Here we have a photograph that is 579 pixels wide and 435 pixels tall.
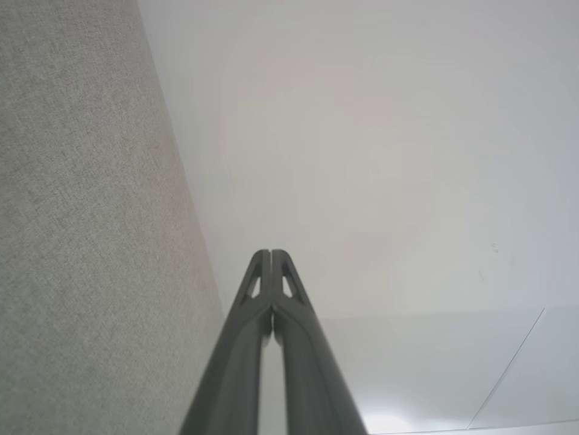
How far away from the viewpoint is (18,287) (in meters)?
0.141

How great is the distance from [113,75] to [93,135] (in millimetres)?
67

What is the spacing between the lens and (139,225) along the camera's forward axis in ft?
0.849

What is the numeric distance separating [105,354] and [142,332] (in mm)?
48

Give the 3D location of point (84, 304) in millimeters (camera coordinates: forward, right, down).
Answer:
(185, -133, 57)

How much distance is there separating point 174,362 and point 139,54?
1.072 feet

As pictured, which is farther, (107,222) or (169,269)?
(169,269)

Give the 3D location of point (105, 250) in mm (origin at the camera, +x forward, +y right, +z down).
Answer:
(209, -134, 24)

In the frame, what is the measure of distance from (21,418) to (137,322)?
107 mm

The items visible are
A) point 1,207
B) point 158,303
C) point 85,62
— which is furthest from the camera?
point 158,303

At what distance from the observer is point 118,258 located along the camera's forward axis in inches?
8.79

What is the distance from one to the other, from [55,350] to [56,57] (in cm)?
17.8

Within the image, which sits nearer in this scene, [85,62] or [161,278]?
[85,62]

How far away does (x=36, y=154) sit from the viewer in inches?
6.11

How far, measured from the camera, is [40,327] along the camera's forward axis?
153 mm

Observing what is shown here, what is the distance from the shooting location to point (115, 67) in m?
0.238

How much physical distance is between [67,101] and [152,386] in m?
0.247

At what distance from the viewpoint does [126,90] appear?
252 millimetres

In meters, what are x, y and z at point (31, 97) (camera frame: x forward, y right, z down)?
(0.153, -0.145, -0.067)

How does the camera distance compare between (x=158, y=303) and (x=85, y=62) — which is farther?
(x=158, y=303)

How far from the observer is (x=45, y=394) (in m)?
0.155

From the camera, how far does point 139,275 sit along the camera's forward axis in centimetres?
25.2

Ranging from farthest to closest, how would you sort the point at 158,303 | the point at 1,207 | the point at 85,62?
the point at 158,303, the point at 85,62, the point at 1,207
